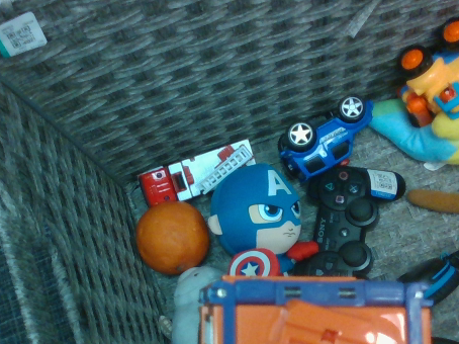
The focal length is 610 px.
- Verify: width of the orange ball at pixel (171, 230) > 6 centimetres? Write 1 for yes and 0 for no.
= 0
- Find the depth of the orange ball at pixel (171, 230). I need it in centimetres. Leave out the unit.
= 35.4
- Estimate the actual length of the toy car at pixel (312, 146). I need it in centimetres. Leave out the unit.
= 5.6
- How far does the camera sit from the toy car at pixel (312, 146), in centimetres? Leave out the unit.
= 35.2
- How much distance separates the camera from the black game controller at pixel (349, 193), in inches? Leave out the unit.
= 14.0
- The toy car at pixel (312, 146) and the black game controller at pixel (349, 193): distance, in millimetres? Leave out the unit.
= 35
